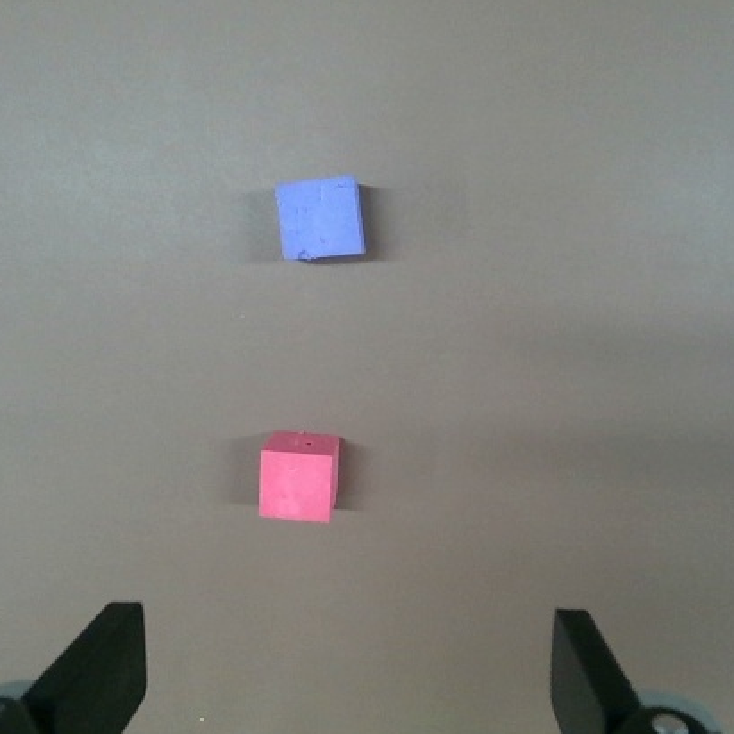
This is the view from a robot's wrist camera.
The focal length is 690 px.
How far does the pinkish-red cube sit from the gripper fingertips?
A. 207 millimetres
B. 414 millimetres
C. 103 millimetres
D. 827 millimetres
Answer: B
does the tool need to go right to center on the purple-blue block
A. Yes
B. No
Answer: B
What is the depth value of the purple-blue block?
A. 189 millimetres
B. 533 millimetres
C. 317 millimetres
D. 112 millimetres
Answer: B
